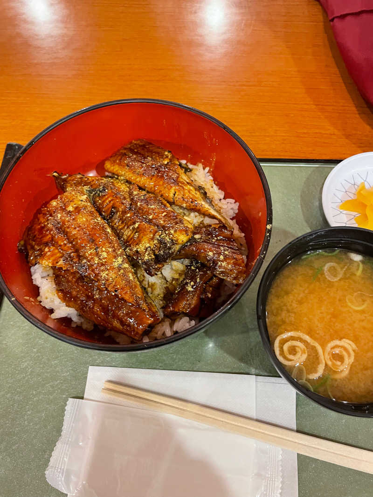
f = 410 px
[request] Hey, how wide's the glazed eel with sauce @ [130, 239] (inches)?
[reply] ~5.3 inches
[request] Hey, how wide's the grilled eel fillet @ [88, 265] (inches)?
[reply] ~1.8 inches
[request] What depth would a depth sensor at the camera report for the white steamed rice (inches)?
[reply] ~10.5 inches
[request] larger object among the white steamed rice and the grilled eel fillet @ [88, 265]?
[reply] The white steamed rice
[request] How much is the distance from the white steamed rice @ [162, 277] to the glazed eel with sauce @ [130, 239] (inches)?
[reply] ~1.3 inches
